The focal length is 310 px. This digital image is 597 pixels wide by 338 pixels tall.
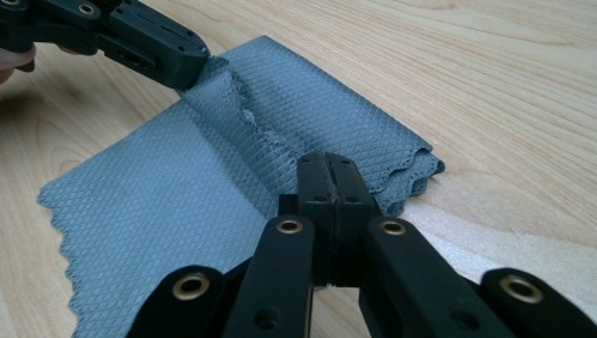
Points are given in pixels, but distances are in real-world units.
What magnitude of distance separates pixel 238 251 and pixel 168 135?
0.084 m

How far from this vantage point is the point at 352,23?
191 mm

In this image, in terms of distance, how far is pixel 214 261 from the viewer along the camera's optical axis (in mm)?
106

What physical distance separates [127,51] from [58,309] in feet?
0.359

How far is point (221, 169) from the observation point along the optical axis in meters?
0.135

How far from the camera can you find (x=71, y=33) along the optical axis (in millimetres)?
118

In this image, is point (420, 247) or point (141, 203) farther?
point (141, 203)

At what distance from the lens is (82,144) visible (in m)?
0.168

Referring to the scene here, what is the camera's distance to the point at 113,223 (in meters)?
0.138

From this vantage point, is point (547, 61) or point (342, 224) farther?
point (547, 61)

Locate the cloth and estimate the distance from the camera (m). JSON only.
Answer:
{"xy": [162, 183], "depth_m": 0.146}

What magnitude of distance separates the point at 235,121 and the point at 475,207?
0.102 metres

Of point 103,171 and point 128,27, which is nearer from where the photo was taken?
point 128,27

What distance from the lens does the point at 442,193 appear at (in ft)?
0.409

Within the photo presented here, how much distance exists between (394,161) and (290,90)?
6.3 centimetres

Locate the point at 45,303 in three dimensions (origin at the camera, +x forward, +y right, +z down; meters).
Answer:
(0.124, -0.103, 0.055)

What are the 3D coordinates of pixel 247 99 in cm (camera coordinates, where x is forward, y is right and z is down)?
(14.2, -2.4, -3.2)

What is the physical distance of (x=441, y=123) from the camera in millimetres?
143
